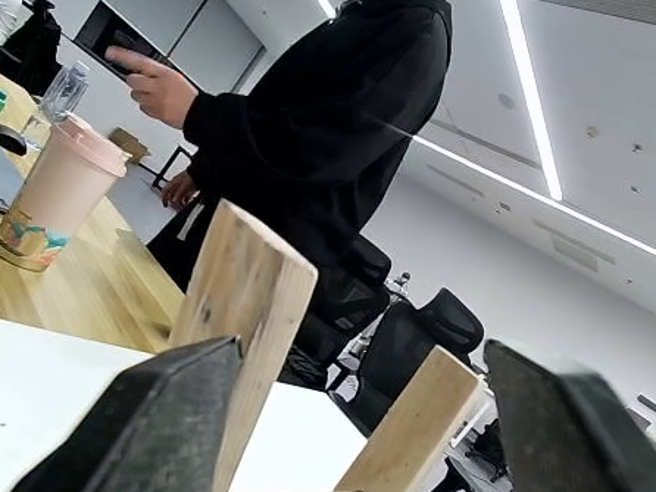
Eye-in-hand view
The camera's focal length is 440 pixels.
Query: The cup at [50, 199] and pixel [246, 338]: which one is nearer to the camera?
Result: Pixel [246, 338].
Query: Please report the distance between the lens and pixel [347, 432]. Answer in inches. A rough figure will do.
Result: 29 in.
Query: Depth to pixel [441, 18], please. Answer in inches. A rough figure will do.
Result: 37 in.
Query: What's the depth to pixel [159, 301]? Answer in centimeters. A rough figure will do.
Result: 76 cm.
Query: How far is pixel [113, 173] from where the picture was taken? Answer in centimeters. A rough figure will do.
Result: 59 cm.
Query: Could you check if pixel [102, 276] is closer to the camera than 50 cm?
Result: Nope.
